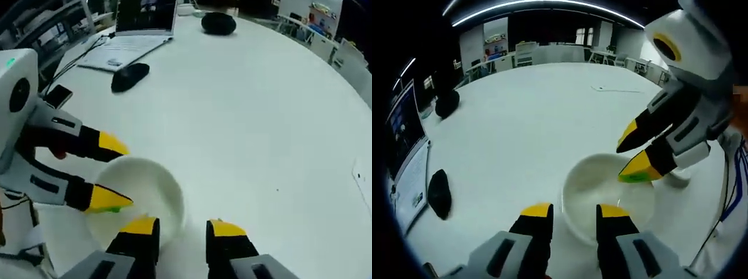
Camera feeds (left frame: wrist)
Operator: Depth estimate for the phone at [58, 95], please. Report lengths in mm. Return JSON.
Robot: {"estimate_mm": 324}
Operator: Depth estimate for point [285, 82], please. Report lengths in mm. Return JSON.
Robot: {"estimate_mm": 294}
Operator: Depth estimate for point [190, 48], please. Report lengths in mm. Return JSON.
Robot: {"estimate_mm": 393}
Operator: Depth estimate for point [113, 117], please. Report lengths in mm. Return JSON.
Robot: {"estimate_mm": 255}
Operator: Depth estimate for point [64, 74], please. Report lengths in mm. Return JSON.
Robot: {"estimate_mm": 440}
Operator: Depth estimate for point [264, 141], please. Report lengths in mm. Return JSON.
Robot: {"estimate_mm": 209}
